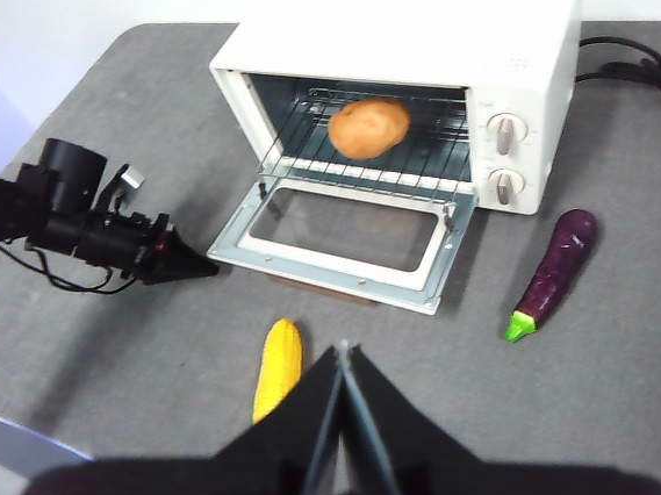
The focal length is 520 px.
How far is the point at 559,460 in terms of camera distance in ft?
1.505

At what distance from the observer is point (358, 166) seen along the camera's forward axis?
2.164 feet

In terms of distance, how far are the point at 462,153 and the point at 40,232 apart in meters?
0.461

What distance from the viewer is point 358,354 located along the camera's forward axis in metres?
0.124

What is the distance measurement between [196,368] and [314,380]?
1.763 feet

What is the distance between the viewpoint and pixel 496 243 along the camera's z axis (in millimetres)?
603

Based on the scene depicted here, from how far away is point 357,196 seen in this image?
647 millimetres

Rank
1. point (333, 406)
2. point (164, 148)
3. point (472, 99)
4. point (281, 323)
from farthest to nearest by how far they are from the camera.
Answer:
1. point (164, 148)
2. point (281, 323)
3. point (472, 99)
4. point (333, 406)

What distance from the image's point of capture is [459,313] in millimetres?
565

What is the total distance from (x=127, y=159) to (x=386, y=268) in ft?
1.704

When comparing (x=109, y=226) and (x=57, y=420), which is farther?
(x=57, y=420)

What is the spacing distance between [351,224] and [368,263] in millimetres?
67

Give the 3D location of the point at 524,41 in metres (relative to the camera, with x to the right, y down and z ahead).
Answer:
(0.177, -0.188, 0.477)

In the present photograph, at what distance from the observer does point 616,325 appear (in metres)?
0.513

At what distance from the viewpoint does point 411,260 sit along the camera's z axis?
0.620m

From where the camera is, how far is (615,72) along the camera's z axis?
2.262 feet

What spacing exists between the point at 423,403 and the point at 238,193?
15.94 inches

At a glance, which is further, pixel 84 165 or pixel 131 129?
pixel 131 129

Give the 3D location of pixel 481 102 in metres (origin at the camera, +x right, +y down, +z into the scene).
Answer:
(0.139, -0.133, 0.480)

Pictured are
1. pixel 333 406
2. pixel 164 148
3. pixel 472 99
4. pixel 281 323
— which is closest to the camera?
pixel 333 406

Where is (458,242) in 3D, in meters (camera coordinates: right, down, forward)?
(0.139, -0.006, 0.563)

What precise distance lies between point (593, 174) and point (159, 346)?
561 mm

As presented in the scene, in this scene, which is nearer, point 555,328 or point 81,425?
point 555,328
